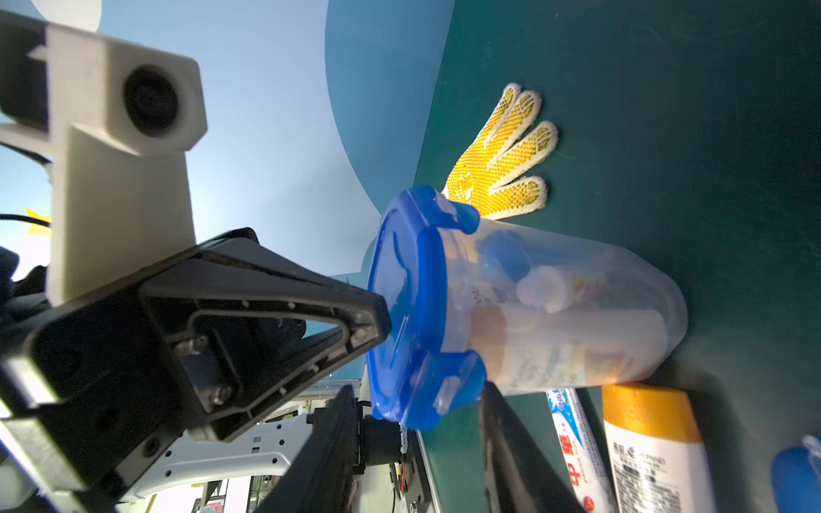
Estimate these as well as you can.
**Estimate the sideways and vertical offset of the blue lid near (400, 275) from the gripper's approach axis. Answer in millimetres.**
To center the blue lid near (400, 275) on the tool axis, the gripper moves 5 millimetres left and 27 millimetres up.

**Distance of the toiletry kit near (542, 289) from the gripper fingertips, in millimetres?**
I estimate 66 millimetres.

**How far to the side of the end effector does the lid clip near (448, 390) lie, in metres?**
Roughly 0.012 metres right for the lid clip near (448, 390).

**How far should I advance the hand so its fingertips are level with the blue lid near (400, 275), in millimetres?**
Still 32 millimetres.

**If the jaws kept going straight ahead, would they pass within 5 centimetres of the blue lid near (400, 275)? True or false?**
true

